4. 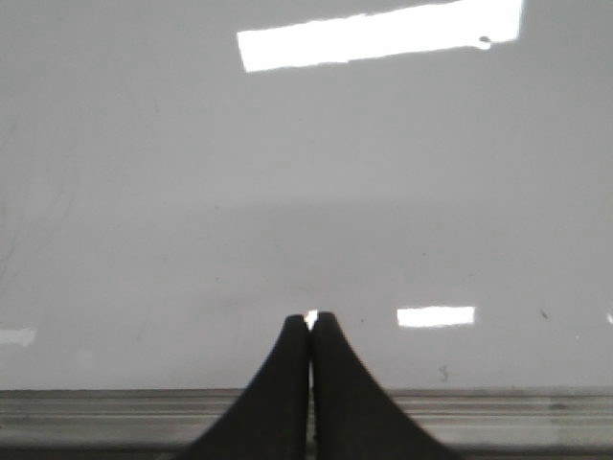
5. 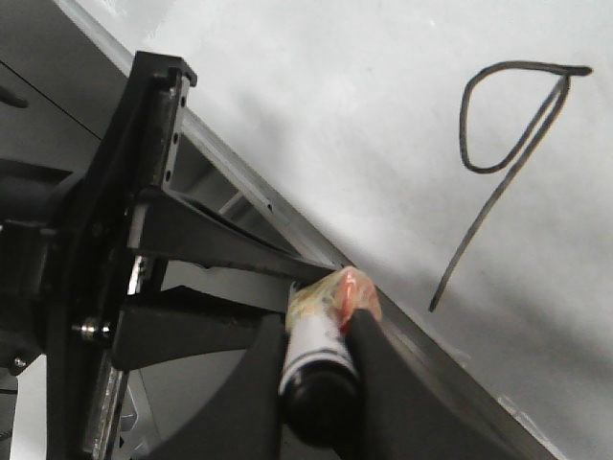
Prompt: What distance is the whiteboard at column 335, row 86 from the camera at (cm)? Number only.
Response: 22.0

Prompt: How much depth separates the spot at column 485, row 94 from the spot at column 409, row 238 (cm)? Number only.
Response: 4.5

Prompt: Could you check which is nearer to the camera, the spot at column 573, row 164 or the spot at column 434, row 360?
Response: spot at column 573, row 164

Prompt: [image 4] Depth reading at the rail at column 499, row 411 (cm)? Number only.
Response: 16.2

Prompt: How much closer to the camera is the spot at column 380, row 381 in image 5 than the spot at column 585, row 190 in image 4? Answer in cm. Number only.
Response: 8.2

